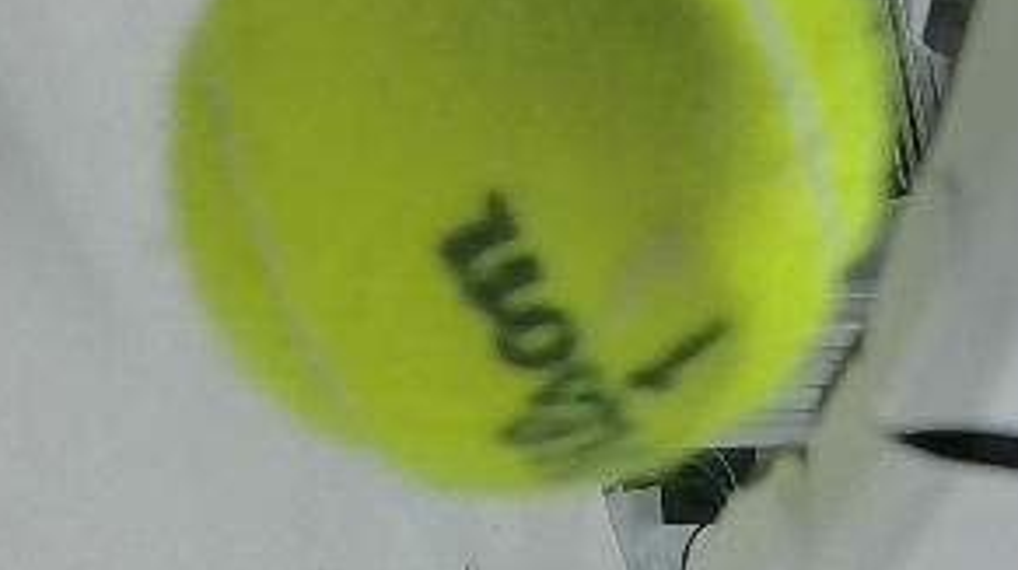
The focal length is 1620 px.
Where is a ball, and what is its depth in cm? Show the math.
Location: (536, 68)
Endpoints: (176, 138), (886, 138)
Apparent size = 886 − 176 = 710 px
Actual size ≈ 5.4 cm
Depth = focal length × actual size / apparent size = 1620 × 5.4 / 710 = 12.3 cm
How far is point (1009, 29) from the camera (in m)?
0.089
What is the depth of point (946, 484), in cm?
10.1
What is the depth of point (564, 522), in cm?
69.4
